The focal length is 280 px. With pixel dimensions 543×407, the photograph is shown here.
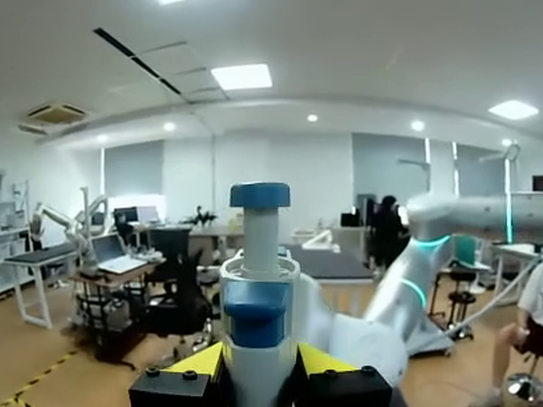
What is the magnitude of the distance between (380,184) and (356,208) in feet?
2.289

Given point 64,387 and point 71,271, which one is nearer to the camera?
point 64,387

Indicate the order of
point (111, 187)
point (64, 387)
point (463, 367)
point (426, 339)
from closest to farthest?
point (64, 387), point (463, 367), point (426, 339), point (111, 187)

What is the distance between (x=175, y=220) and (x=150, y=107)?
2473 mm

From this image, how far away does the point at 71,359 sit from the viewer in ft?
5.391

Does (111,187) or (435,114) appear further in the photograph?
(111,187)

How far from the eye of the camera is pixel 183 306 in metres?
1.553

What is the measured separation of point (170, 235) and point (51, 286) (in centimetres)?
226.6

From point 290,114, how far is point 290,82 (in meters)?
1.014

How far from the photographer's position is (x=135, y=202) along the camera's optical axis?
549.5cm

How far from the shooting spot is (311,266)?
6.716 feet

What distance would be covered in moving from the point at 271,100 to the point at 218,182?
220.4 centimetres

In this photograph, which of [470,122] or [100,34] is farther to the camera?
[470,122]

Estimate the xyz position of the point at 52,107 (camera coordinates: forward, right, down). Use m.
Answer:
(2.751, -2.811, -1.382)

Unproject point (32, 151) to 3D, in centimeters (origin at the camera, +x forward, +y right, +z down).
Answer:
(368.9, -421.7, -111.0)

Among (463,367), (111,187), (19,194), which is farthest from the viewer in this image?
(111,187)

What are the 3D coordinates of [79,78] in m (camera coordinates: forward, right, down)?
(2.268, -1.964, -1.401)

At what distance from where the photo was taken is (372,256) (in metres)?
4.493

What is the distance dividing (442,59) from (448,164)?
3725 millimetres

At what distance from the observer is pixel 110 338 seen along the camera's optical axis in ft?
6.863

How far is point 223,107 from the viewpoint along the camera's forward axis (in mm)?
3719

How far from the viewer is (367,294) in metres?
3.570

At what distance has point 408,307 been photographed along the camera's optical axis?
0.416 metres
